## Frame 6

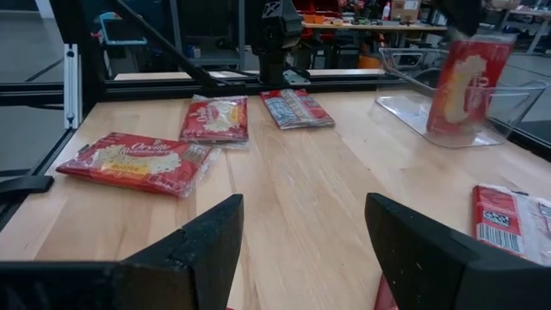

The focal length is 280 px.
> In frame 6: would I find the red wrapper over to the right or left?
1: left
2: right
1
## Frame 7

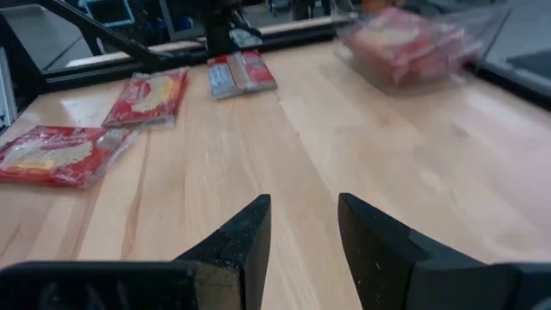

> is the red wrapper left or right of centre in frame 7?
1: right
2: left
1
